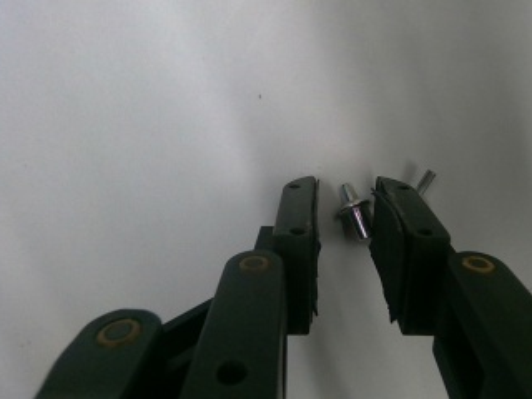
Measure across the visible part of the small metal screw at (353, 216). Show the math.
Real size ≈ 1.4 cm
Edge pixels: (352, 186), (355, 234)
Size in the image = √((355 - 352)² + (234 - 186)²) = 48 px
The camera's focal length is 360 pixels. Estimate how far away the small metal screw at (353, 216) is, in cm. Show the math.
Depth = focal length · real size / size in the image = 360 · 1.4 / 48 = 10.5 cm
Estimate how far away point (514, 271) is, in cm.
11.7
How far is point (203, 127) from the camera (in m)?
0.10
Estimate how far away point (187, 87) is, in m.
0.10
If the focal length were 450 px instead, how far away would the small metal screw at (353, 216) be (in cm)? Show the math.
Depth = focal length · real size / size in the image = 450 · 1.4 / 48 = 13.1 cm
